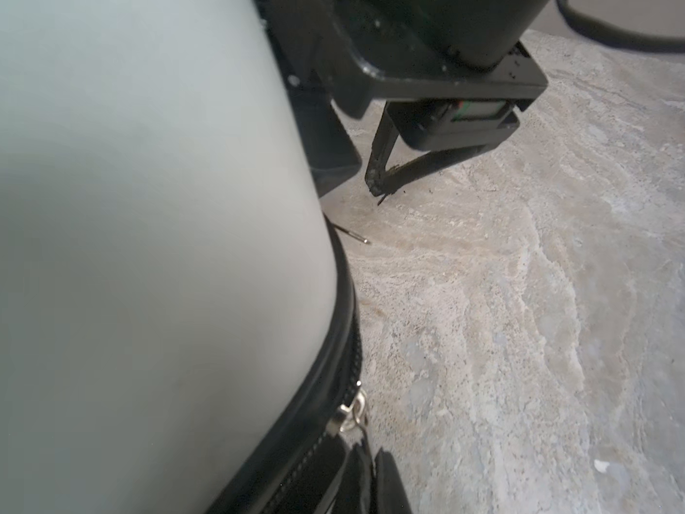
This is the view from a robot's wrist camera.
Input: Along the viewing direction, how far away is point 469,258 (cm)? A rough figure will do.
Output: 23 cm.
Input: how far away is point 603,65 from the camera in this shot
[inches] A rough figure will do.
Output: Maybe 13 in.
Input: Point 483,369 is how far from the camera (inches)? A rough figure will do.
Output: Maybe 7 in.
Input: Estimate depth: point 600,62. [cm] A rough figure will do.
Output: It's 33 cm away.
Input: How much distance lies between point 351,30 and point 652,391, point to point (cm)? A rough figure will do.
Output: That's roughly 22 cm.
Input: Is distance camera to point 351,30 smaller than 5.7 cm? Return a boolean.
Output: False
